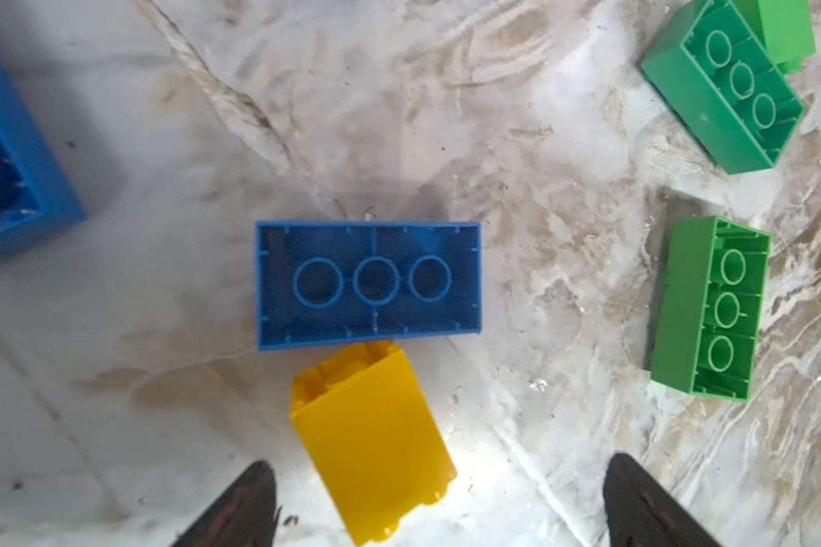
What is the longest measurement of the long blue lego @ (370, 285)?
1: 13.5 centimeters
2: 3.0 centimeters
3: 6.4 centimeters
4: 28.4 centimeters
3
Distance between the yellow lego @ (373, 444) and the long blue lego @ (370, 285) please
1: 12.0 centimeters
2: 6.9 centimeters
3: 4.0 centimeters
3
